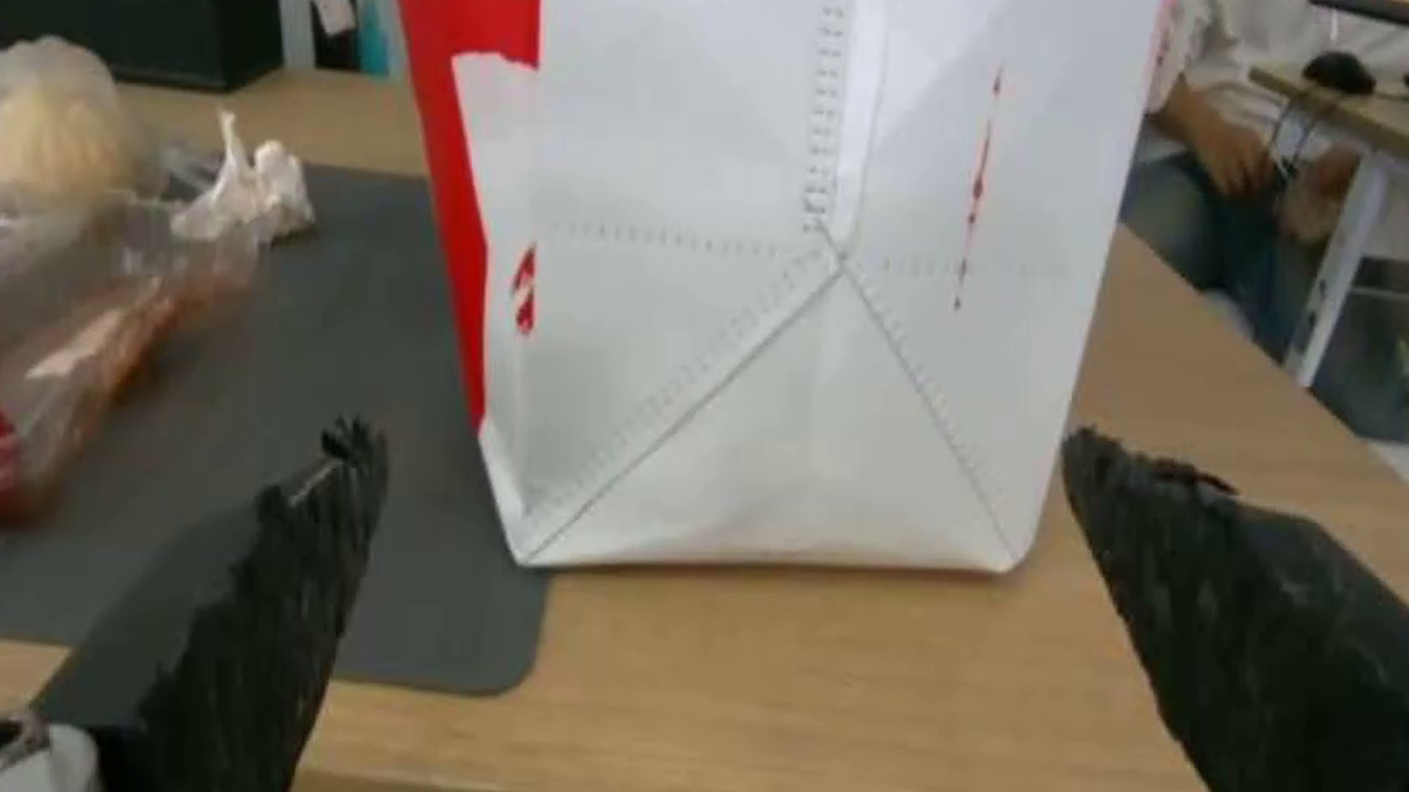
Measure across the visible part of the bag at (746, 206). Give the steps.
Real size ≈ 23.5 cm
Edge pixels: (437, 206), (1116, 206)
Size in the image = 1116 - 437 = 679 px
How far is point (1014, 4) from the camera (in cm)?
25.0
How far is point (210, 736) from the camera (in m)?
0.080
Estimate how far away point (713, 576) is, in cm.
30.9
